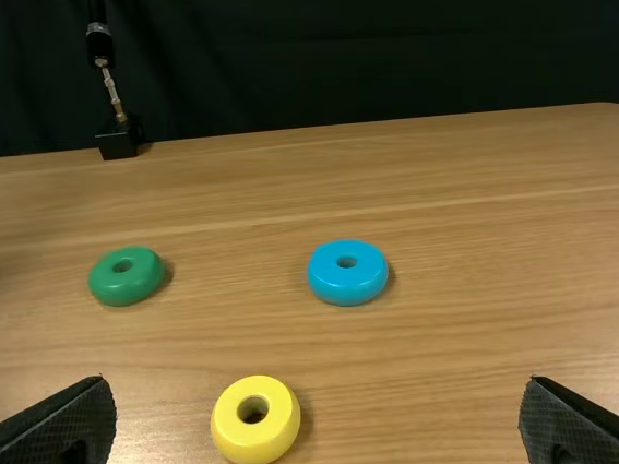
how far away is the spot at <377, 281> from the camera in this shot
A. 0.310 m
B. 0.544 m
A
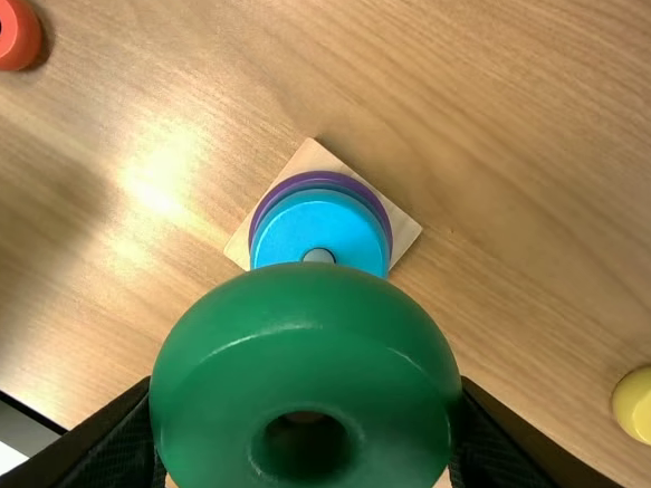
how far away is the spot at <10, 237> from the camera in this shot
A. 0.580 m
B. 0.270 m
B
